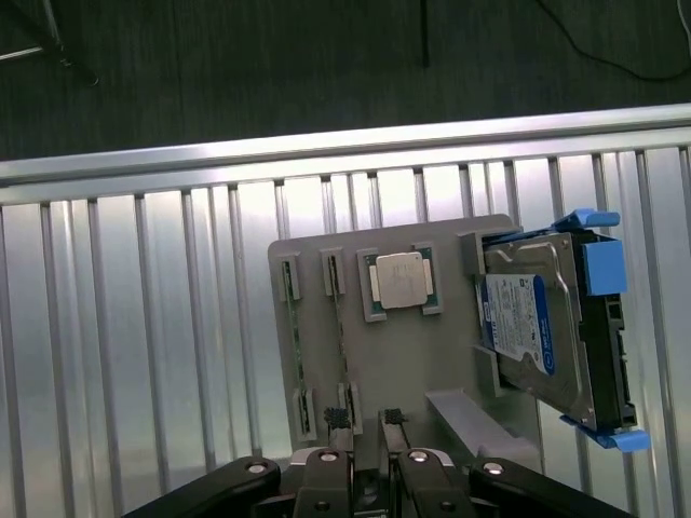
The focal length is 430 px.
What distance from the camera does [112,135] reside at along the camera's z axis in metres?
1.190

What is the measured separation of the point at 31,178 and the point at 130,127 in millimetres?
954

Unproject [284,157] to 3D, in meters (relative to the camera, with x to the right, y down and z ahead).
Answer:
(-0.052, -0.092, 0.367)

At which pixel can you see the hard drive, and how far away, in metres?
[541, 325], 0.248 metres

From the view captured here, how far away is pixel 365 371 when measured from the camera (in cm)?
35.2

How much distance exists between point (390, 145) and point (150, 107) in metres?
1.072

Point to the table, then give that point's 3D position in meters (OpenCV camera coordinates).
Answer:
[129,355], at (-0.181, 0.077, 0.354)

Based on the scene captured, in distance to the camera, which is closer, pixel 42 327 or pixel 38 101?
pixel 42 327

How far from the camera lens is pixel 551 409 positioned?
0.366 metres

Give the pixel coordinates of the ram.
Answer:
(342, 345)

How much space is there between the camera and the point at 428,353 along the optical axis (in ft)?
1.162

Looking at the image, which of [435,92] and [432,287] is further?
[435,92]

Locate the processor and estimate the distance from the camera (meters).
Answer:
[400, 283], 0.342 meters

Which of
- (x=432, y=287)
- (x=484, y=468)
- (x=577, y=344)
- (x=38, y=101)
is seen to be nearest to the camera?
(x=484, y=468)

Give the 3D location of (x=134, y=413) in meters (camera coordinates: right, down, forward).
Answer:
(-0.176, 0.125, 0.352)

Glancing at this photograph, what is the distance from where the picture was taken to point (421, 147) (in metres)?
0.372

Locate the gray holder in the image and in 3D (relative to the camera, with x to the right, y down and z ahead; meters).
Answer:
[432, 355], at (0.073, 0.076, 0.354)

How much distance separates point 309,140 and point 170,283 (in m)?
0.169

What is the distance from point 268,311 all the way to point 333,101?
0.993m

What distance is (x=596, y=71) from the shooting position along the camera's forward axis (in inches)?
49.70

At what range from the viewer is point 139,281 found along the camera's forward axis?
0.356 meters

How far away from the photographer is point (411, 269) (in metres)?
0.343
